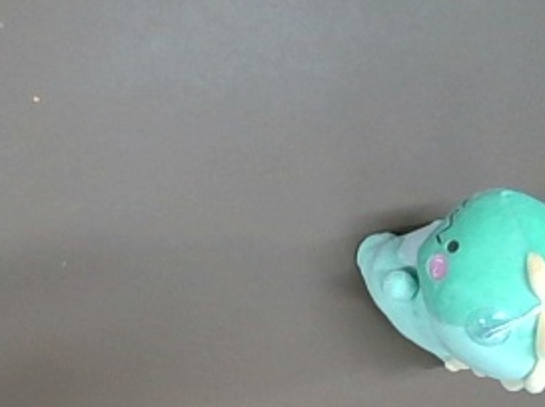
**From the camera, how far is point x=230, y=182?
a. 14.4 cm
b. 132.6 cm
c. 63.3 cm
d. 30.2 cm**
c

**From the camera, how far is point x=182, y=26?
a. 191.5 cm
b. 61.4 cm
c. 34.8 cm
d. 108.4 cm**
b

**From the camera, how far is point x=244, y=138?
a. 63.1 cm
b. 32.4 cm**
a

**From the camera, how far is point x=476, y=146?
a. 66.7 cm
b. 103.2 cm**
a

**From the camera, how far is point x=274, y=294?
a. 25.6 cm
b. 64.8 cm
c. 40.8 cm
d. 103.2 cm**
b

